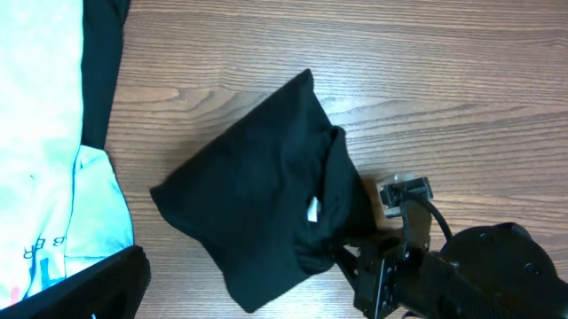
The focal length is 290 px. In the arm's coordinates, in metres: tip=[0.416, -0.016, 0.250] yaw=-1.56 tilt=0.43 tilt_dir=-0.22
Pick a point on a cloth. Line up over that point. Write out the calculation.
Cloth: pixel (62, 199)
Going straight down, the gripper lands at: (262, 183)
Error right in the image: about -0.210 m
Error up in the image: about -0.018 m
Image right, in the arm's axes = (cos(yaw), sin(yaw)) = (cos(-1.56), sin(-1.56)) = (0.011, -1.000)
Image up, in the arm's axes = (-sin(yaw), cos(yaw)) = (1.000, 0.011)
Move = error right * image right + error up * image up = -0.210 * (0.011, -1.000) + (-0.018) * (1.000, 0.011) = (-0.020, 0.210) m
New position = tip + move = (0.416, -0.016) + (-0.020, 0.210) = (0.396, 0.194) m
Length of the move = sqrt((-0.020)^2 + 0.210^2) = 0.211 m
Lined up before the move (within 0.02 m)? 0.211 >= 0.02, so no
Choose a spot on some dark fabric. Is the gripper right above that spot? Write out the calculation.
Dark fabric: pixel (233, 198)
Going straight down, the gripper lands at: (262, 183)
Error right in the image: about -0.031 m
Error up in the image: about -0.017 m
Image right, in the arm's axes = (cos(yaw), sin(yaw)) = (cos(-1.56), sin(-1.56)) = (0.011, -1.000)
Image up, in the arm's axes = (-sin(yaw), cos(yaw)) = (1.000, 0.011)
Move = error right * image right + error up * image up = -0.031 * (0.011, -1.000) + (-0.017) * (1.000, 0.011) = (-0.017, 0.031) m
New position = tip + move = (0.416, -0.016) + (-0.017, 0.031) = (0.399, 0.015) m
Length of the move = sqrt((-0.017)^2 + 0.031^2) = 0.035 m
Lined up (within 0.02 m)? 0.035 >= 0.02, so no
